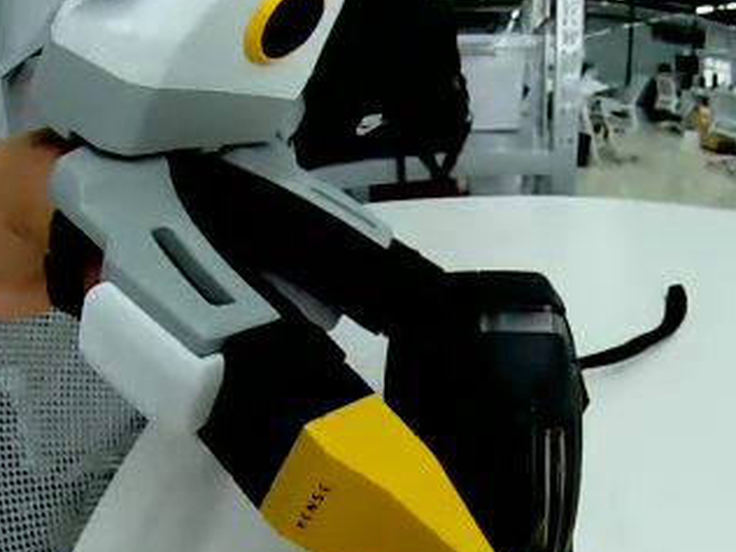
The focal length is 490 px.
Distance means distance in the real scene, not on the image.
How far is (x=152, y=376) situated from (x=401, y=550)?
0.06 meters

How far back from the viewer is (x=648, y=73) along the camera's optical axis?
4.47 metres

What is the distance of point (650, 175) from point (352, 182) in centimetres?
305.0

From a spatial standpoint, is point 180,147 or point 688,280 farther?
point 688,280

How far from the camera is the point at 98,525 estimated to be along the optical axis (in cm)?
17.5

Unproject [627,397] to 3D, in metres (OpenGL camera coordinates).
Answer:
(0.114, -0.051, -0.191)

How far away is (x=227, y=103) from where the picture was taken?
129 mm

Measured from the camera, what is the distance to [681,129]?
409.6cm

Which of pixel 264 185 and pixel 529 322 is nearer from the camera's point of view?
pixel 529 322

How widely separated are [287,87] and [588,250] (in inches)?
10.56

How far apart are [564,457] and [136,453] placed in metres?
0.20

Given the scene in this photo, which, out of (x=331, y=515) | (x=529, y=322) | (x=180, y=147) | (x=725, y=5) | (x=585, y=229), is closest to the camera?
(x=331, y=515)

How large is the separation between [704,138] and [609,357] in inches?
188.97

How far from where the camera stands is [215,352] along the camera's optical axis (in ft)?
0.29

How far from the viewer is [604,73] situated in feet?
15.27

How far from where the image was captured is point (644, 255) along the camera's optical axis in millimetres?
325

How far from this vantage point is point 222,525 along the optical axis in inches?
6.60

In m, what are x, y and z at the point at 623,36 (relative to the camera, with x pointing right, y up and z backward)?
(2.521, 2.840, -4.524)

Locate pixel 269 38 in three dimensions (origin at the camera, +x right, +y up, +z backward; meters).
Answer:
(-0.029, 0.064, -0.120)

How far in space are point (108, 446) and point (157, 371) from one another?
0.19 metres

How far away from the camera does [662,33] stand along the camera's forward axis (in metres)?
4.36

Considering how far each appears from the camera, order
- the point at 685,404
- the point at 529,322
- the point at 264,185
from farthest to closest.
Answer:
the point at 685,404 > the point at 264,185 > the point at 529,322

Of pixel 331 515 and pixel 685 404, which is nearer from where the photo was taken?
pixel 331 515
